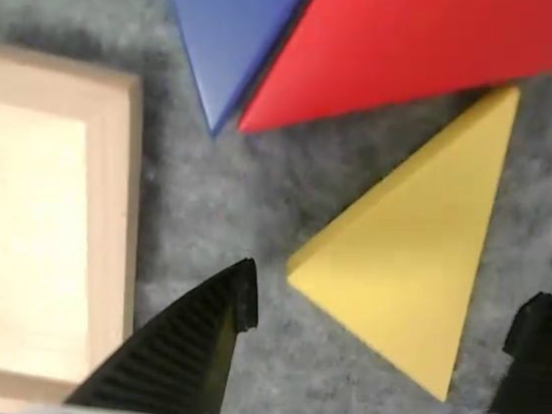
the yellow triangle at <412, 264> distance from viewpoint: 12 centimetres
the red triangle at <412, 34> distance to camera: 9 centimetres
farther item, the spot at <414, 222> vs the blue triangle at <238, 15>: the spot at <414, 222>
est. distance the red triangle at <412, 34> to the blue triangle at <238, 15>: 3 centimetres
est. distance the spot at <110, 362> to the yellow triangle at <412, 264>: 7 centimetres
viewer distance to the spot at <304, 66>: 9 centimetres
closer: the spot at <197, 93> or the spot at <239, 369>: the spot at <197, 93>
